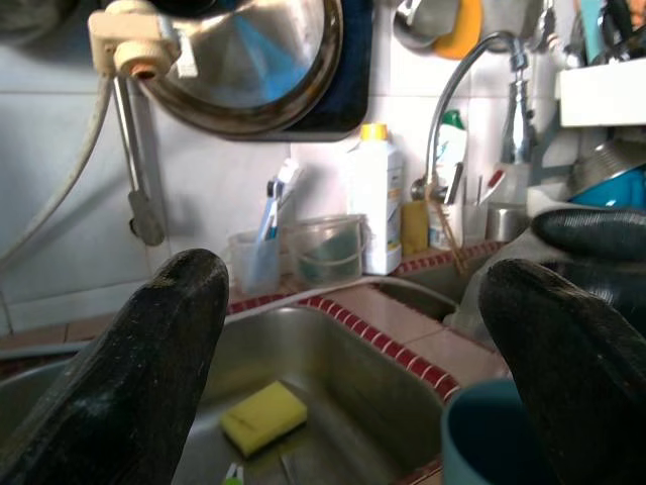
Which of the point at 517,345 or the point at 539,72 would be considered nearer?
the point at 517,345

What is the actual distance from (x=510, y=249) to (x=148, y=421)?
0.734 m

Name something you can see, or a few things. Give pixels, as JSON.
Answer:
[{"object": "mug", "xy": [483, 433]}]

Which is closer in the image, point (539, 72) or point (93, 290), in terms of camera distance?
point (93, 290)

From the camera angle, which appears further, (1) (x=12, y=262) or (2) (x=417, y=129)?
(2) (x=417, y=129)

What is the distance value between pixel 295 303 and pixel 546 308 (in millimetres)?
482

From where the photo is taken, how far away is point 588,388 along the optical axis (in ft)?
0.215

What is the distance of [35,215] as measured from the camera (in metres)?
0.461

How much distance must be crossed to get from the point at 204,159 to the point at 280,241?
0.150 metres

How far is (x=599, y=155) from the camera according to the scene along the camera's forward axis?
77.8cm

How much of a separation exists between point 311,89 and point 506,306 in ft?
1.611

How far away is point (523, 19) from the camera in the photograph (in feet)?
2.266

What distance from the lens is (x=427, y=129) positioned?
728 millimetres

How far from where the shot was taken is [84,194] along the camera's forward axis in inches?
18.90

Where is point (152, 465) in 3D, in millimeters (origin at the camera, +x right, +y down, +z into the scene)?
(-28, 36, 64)

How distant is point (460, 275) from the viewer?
2.357ft

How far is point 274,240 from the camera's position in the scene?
1.807ft

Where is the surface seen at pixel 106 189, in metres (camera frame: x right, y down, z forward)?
(-0.266, -0.063, 0.490)
